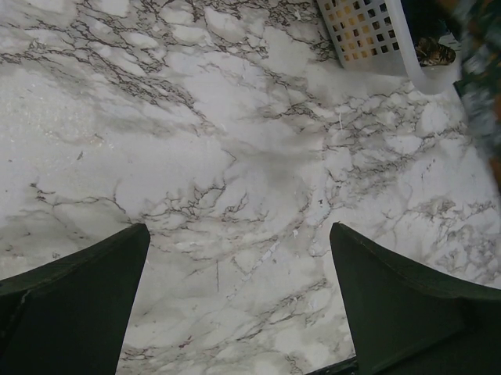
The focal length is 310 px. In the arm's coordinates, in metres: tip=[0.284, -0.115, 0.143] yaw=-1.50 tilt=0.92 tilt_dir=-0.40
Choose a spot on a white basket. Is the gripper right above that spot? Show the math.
White basket: pixel (369, 33)
Going straight down, the gripper lands at: (166, 202)
Gap right in the image ≈ 0.160 m
Gap up in the image ≈ 0.147 m
Image right, in the arm's axes = (cos(yaw), sin(yaw)) = (cos(-1.50), sin(-1.50)) = (0.071, -0.997)
Image up, in the arm's axes = (-sin(yaw), cos(yaw)) = (0.997, 0.071)
Move = gap right · image right + gap up · image up = 0.160 · (0.071, -0.997) + 0.147 · (0.997, 0.071) = (0.158, -0.149) m
Target = tip + move = (0.284, -0.115) + (0.158, -0.149) = (0.442, -0.264) m
Length of the move = √(0.158² + (-0.149)²) = 0.217 m
Lined up (within 0.02 m)? 0.217 ≥ 0.02, so no
